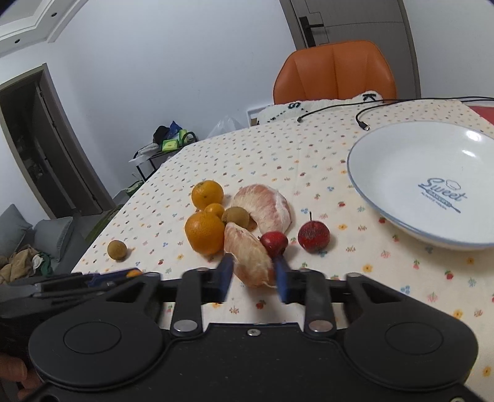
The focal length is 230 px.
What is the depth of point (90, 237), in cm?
208.5
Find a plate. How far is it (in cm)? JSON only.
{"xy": [426, 175], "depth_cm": 19.5}
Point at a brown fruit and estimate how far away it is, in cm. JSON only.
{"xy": [117, 249], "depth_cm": 25.1}
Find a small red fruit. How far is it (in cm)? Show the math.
Pixel: (312, 236)
Edges: (302, 247), (323, 223)
Apparent size = sqrt((323 - 302)^2 + (247 - 223)^2) = 32 px
Real size ≈ 2.5 cm
Distance = focal length * real size / apparent size = 230 * 2.5 / 32 = 18.0 cm
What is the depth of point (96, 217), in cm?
246.1
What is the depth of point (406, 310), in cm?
5.5
